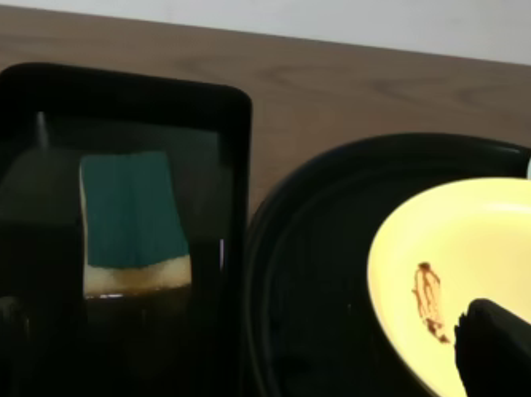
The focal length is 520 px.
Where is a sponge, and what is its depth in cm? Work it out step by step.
Position in the image: (136, 241)
Edges: (86, 226), (179, 221)
Apparent size = √((179 - 86)² + (226 - 221)²) = 93 px
True size ≈ 5.0 cm
Distance = focal length · true size / apparent size = 520 · 5.0 / 93 = 28.0 cm
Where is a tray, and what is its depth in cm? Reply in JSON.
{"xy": [330, 381], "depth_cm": 25.1}
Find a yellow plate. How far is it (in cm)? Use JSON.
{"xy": [519, 241], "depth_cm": 32.3}
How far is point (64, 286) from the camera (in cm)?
27.8
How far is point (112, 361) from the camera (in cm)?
24.8
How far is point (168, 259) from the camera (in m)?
0.27
